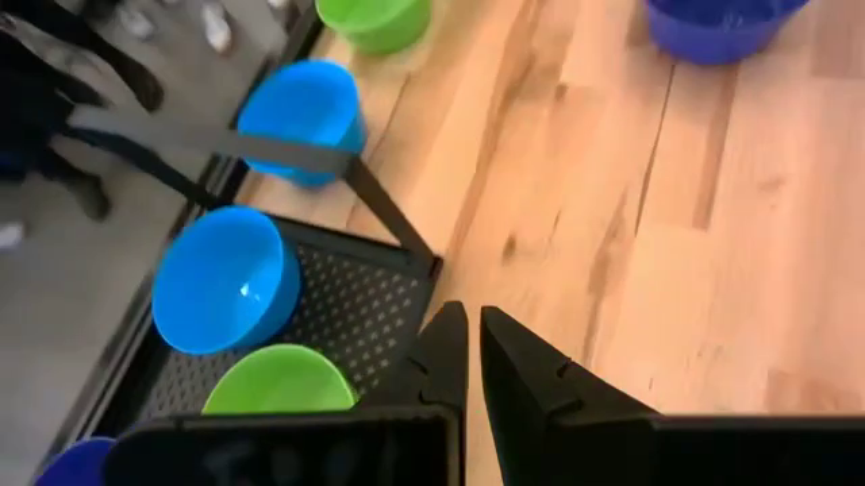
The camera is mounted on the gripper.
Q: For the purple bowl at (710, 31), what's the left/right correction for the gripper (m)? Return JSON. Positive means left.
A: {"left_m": -0.181}
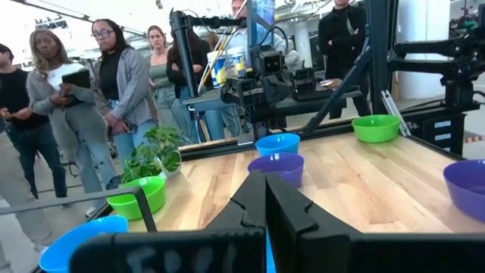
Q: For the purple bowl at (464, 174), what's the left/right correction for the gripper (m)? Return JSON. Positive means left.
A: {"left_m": -0.340}
